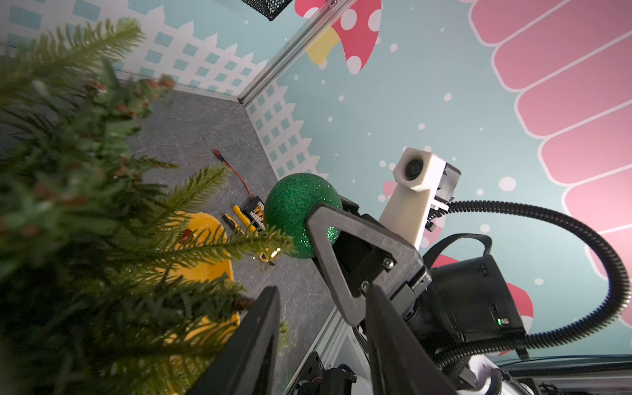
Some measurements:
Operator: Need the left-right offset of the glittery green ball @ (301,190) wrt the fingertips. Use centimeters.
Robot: left by 1.1 centimeters
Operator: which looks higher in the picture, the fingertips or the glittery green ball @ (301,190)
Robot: the glittery green ball @ (301,190)
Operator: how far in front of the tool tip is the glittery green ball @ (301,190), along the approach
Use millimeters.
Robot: 71 millimeters
